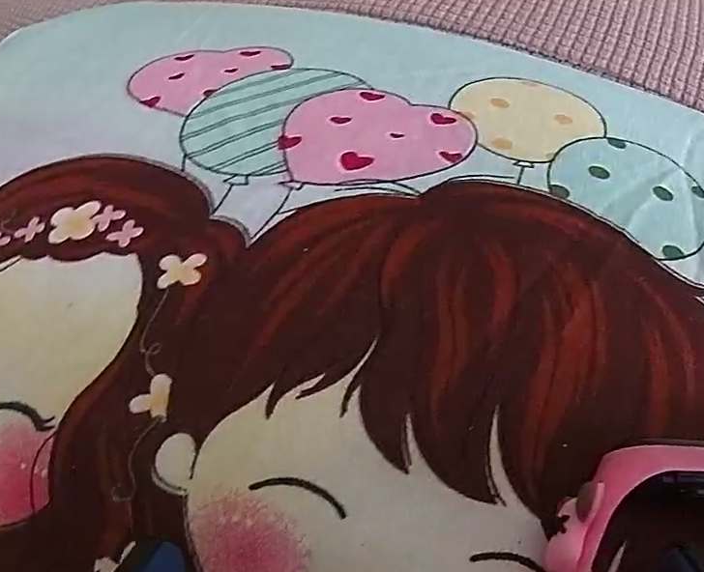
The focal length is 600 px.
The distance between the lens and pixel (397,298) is 6 inches.
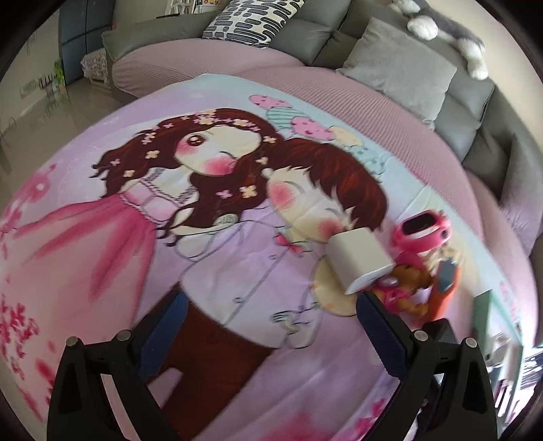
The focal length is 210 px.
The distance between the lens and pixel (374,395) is 4 inches.
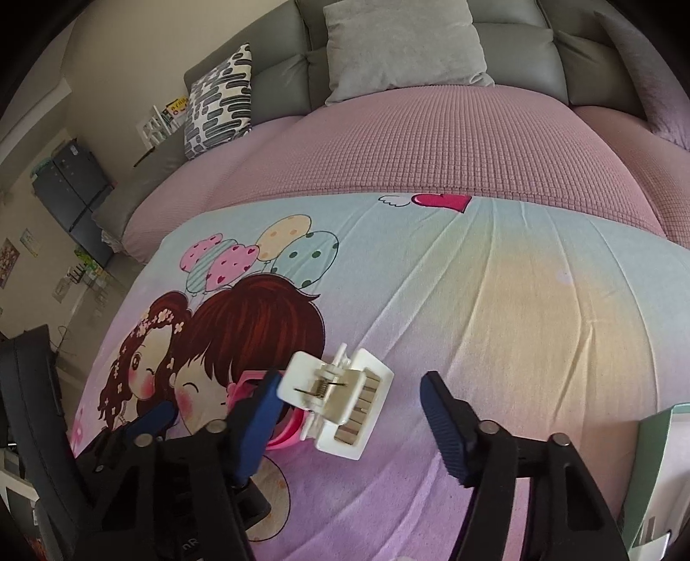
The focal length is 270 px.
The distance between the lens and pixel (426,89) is 16 inches.
